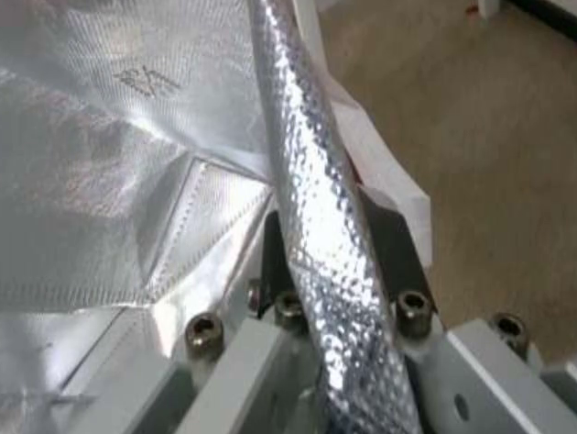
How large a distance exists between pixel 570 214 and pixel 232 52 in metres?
0.89

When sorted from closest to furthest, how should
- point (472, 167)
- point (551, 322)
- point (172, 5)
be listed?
point (172, 5), point (551, 322), point (472, 167)

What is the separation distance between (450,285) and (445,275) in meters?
0.02

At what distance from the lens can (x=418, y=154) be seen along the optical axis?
106.3 centimetres

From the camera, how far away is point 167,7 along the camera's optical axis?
0.499ft

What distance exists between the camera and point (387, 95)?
3.955 feet

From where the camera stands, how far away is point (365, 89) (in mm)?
1250

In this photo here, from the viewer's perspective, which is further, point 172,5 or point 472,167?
point 472,167

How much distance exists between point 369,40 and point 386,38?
5.2 cm

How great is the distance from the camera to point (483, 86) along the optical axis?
109.7cm

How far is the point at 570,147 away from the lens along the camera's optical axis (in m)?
0.92

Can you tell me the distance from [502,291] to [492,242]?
8.8 centimetres

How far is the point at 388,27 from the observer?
53.90 inches

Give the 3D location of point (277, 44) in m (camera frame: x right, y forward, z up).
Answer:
(-0.003, 0.127, 0.037)

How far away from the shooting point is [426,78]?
3.900ft

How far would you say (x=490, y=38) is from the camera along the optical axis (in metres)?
1.18

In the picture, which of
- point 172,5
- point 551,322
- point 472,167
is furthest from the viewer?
point 472,167

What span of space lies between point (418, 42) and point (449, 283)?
0.64m

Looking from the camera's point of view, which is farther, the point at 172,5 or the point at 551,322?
the point at 551,322

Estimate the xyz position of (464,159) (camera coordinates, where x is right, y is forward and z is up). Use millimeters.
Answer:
(401, 1007, 98)

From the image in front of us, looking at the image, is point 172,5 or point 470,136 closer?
point 172,5

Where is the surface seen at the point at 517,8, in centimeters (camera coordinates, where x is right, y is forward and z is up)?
(63.1, 119.3, 42.9)

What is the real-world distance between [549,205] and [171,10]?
910 millimetres
